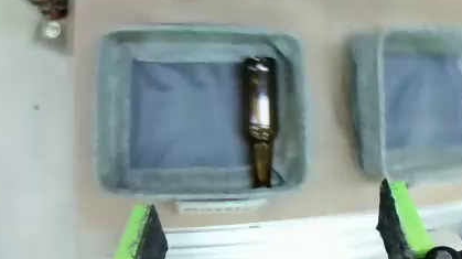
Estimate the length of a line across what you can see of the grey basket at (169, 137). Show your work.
Real size ≈ 28.3 cm
Edges: (96, 111), (305, 111)
Size in the image = 305 − 96 = 209 px
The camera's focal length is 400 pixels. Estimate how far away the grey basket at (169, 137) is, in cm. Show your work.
Depth = focal length × real size / size in the image = 400 × 28.3 / 209 = 54.2 cm
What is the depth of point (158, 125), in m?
0.58
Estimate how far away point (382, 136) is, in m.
0.53
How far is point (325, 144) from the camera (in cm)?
61.6
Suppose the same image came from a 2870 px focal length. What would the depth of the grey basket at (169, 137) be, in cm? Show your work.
Depth = focal length × real size / size in the image = 2870 × 28.3 / 209 = 388.6 cm
